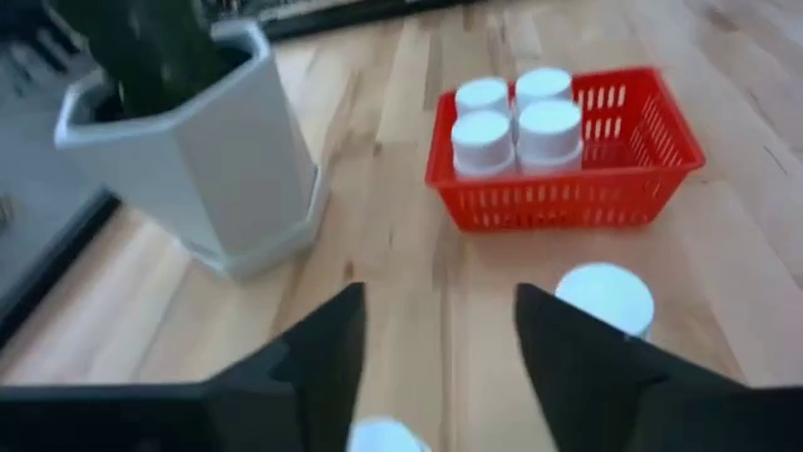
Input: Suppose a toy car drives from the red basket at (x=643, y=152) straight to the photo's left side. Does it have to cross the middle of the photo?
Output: yes
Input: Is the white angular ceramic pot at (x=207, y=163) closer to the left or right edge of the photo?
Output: left
